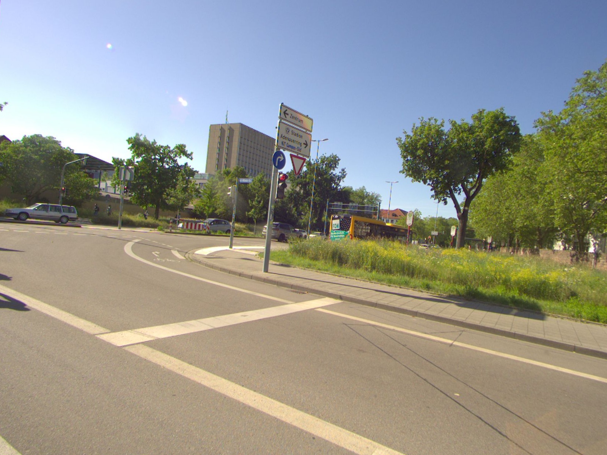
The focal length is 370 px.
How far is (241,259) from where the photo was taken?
15293 mm

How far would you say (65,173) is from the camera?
3912 centimetres

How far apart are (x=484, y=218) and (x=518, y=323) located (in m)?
46.9

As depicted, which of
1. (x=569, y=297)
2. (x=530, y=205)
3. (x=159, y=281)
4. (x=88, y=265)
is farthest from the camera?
(x=530, y=205)

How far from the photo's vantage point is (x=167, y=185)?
50.8 m

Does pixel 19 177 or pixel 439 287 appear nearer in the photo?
pixel 439 287

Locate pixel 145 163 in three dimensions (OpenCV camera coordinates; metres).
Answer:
(-22.12, -8.62, 53.13)

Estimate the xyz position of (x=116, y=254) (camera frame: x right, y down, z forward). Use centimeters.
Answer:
(-655, 90, 1316)

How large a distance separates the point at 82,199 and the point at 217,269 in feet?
147

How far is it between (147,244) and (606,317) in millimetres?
16814

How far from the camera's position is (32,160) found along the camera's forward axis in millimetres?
37547

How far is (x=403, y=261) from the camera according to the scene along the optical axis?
1356 cm

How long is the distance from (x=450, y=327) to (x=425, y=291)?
3.60 meters

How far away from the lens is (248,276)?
449 inches

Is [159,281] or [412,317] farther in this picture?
[159,281]

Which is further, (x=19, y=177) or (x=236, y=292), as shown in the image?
(x=19, y=177)

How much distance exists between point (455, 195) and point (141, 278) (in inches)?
910

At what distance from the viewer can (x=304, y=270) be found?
13.7 meters

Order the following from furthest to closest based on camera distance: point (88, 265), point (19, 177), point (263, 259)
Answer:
point (19, 177) > point (263, 259) > point (88, 265)

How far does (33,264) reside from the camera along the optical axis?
908cm

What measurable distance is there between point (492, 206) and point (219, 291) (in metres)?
53.0

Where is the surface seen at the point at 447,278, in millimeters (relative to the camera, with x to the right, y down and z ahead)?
(4934, 1679, 12731)

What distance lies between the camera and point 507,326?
8033 mm
